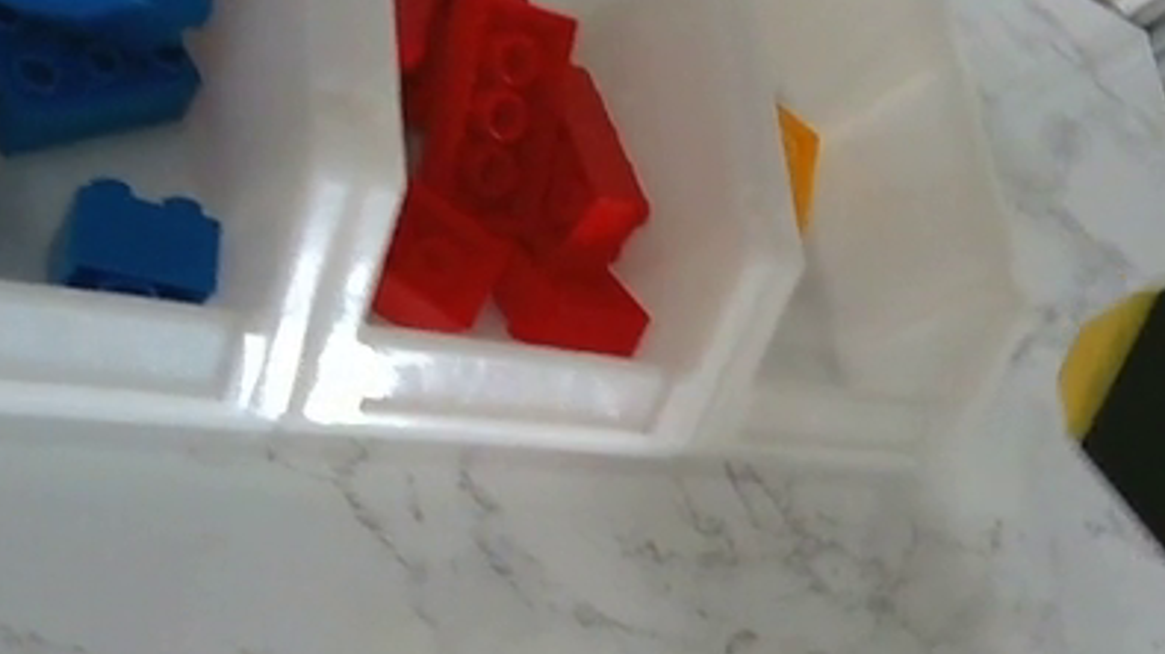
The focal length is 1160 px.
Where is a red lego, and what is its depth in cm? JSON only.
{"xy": [579, 310], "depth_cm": 32.8}
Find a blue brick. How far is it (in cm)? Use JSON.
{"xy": [48, 83], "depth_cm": 26.6}
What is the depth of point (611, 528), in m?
0.35
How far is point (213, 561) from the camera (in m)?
0.28
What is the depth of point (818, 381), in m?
0.43
